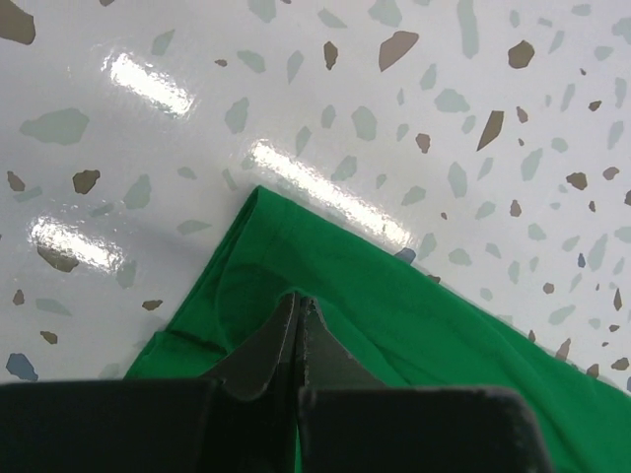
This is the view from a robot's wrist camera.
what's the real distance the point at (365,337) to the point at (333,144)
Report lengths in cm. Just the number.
10.8
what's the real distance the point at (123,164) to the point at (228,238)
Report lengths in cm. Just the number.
5.6
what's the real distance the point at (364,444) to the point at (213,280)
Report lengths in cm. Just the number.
16.6
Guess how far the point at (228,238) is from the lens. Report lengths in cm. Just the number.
18.6
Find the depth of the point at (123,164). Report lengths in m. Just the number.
0.167
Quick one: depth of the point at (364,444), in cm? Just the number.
3.0
